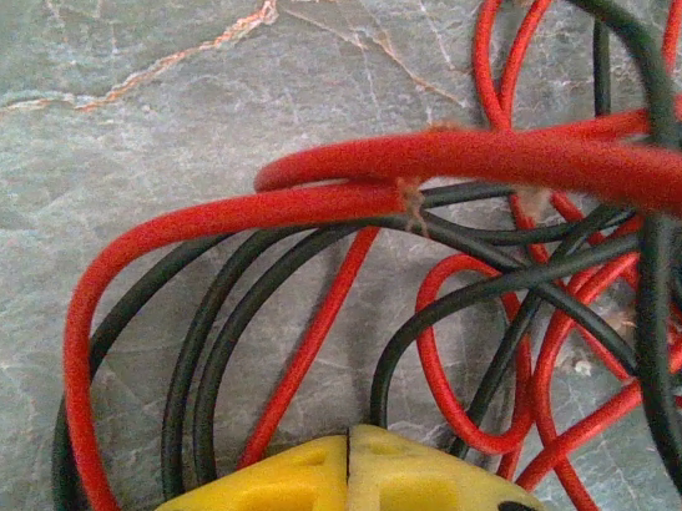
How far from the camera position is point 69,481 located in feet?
0.243

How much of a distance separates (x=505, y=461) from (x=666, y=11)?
11.2cm

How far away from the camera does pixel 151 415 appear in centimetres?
7.9

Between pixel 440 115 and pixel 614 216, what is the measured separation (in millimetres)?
38

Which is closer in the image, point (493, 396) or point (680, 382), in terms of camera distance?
point (493, 396)

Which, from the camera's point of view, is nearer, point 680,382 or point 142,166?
point 142,166

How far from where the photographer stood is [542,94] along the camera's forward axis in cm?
10.5

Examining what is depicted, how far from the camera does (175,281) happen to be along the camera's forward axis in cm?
8.2

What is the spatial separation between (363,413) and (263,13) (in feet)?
0.245

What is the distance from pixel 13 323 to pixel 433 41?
0.089 meters

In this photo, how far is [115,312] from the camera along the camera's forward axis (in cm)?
7.5

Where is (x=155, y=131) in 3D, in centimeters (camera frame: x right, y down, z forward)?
(-3.1, -2.0, 8.2)

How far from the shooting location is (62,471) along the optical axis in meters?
0.074

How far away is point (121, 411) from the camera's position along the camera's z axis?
0.257 ft

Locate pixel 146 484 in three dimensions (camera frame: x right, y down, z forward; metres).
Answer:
(-0.031, 0.037, 0.078)

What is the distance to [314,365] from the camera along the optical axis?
8.8cm
